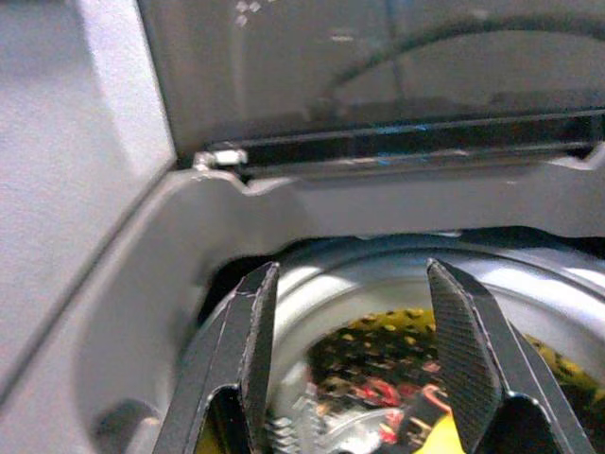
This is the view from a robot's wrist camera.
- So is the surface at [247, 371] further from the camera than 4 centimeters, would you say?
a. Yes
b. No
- a
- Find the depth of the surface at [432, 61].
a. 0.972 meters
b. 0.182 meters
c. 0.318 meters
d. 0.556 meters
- c
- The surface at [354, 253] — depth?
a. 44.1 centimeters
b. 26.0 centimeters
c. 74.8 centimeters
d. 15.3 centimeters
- a
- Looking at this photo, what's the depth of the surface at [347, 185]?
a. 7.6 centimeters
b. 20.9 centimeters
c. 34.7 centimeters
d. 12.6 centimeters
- c
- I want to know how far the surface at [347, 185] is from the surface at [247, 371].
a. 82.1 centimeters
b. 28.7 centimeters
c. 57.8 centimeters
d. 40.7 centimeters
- b
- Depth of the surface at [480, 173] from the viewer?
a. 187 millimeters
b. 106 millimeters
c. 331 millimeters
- c
